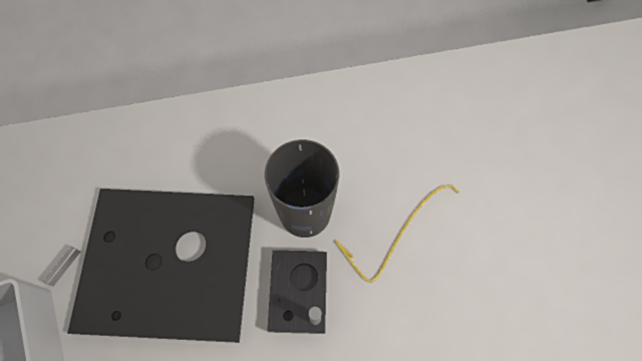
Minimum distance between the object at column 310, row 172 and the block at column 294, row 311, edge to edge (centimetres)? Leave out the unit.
2
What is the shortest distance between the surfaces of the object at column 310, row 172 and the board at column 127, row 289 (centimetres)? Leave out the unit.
3
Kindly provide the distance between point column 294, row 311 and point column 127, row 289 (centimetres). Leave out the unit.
20
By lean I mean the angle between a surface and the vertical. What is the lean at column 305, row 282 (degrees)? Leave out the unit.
90
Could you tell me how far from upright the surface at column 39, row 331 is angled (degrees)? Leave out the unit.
0
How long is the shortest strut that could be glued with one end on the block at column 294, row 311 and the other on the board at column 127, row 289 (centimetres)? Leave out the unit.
3
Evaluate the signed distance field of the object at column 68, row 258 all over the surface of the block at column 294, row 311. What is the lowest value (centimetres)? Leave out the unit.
24
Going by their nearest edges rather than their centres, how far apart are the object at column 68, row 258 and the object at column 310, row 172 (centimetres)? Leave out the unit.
25
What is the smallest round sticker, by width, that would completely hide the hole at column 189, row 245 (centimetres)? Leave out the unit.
4
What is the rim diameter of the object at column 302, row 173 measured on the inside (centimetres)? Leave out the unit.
7
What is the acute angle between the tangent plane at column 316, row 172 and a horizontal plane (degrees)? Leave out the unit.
88
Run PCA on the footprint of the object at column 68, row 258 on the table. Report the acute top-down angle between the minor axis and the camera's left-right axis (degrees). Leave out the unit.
30
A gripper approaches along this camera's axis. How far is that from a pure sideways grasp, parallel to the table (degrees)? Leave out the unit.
69
